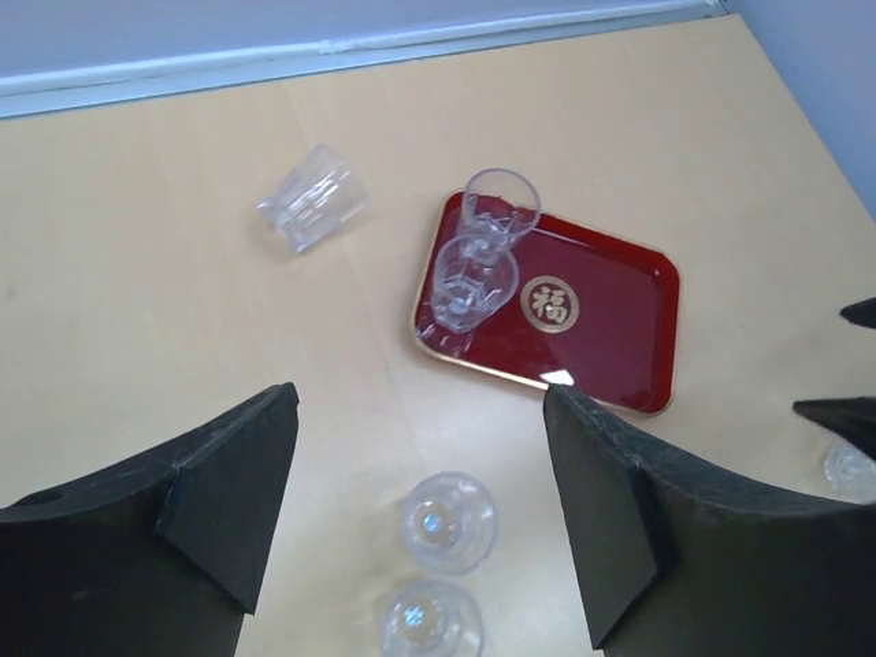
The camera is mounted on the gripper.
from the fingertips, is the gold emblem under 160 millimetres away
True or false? False
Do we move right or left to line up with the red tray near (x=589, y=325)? Right
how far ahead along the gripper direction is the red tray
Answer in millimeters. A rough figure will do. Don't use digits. Two hundred thirty-six millimetres
